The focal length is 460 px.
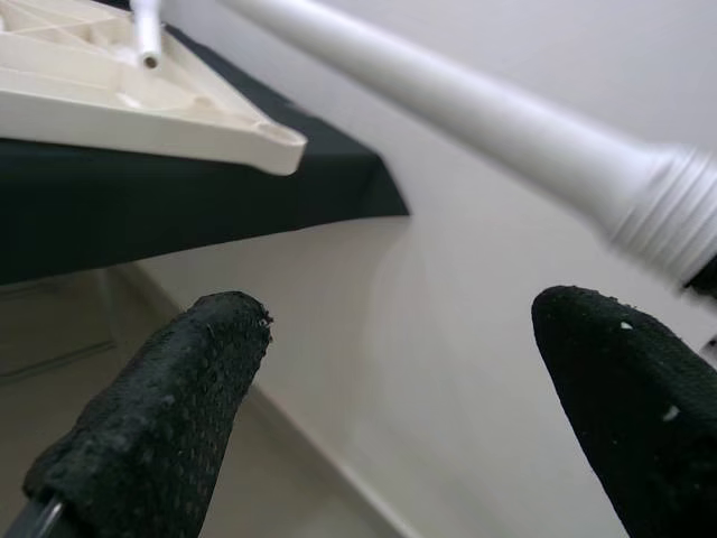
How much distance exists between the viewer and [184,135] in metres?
0.370

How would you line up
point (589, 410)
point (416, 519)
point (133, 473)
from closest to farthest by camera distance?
point (133, 473) → point (589, 410) → point (416, 519)

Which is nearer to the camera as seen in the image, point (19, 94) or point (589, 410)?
point (589, 410)

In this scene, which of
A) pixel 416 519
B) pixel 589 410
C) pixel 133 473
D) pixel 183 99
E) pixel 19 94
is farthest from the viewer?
pixel 416 519

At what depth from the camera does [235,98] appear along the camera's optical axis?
0.492m

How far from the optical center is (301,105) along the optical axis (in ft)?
2.479

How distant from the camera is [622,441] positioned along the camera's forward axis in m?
0.069

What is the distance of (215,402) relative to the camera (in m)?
0.074

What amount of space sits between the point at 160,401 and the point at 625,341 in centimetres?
6.9

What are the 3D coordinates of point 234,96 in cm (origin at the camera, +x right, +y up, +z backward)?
(-13.7, 18.8, -49.4)

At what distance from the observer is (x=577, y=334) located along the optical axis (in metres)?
0.082

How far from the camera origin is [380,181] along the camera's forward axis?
62.6 centimetres

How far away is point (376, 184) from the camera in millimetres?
625

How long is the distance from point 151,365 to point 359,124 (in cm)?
67.3

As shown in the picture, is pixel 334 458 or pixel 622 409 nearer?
pixel 622 409

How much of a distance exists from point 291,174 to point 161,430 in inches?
17.59

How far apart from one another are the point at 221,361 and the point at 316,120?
66.6cm

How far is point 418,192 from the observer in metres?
0.660

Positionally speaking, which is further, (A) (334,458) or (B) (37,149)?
(A) (334,458)

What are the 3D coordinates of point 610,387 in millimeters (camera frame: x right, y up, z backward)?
(40, -19, -72)

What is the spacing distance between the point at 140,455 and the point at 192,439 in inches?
0.41

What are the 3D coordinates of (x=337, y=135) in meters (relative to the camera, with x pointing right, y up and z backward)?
(-0.032, 0.195, -0.662)

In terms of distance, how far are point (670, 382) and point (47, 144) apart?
37.8 centimetres
